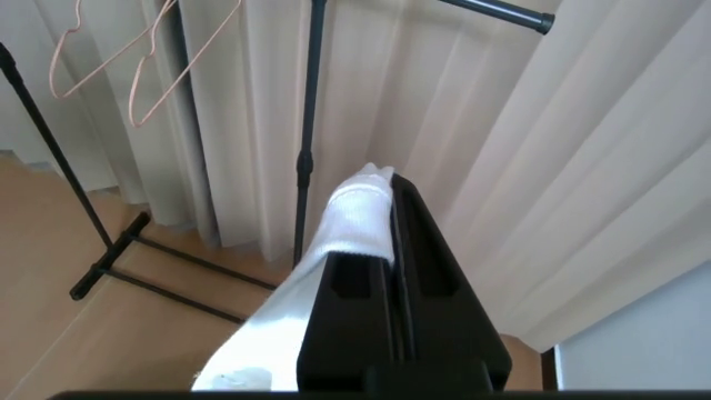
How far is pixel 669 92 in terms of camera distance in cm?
63.5

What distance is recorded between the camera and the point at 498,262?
1.114 m

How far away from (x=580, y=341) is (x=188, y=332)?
1.364 metres

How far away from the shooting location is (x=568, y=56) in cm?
63.6

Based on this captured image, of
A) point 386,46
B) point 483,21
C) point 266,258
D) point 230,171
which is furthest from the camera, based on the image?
point 266,258

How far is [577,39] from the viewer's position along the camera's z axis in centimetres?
61.3

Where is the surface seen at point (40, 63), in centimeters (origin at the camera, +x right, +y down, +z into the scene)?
(-96.5, -41.9, 109.5)

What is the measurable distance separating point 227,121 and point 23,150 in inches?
45.73

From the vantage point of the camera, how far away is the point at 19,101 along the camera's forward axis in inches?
50.13

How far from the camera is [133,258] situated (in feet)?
4.620

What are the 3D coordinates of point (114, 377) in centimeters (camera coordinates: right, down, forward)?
(-77.0, 56.7, 114.6)

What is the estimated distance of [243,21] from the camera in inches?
30.03

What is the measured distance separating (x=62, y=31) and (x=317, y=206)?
84.4 cm

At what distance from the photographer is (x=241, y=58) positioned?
0.907 metres

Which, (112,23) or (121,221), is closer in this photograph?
(112,23)

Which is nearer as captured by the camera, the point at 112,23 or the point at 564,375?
the point at 112,23

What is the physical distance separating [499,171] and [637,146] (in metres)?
0.266

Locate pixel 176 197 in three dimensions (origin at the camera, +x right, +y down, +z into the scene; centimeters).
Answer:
(-69.4, -1.3, 139.7)

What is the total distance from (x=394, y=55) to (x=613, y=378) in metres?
1.100

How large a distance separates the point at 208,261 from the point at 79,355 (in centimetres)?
49.3

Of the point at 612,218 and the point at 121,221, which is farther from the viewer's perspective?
the point at 121,221

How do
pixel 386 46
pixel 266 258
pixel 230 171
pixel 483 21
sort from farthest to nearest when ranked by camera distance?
pixel 266 258, pixel 230 171, pixel 386 46, pixel 483 21

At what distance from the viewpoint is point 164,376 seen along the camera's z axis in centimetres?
117.1
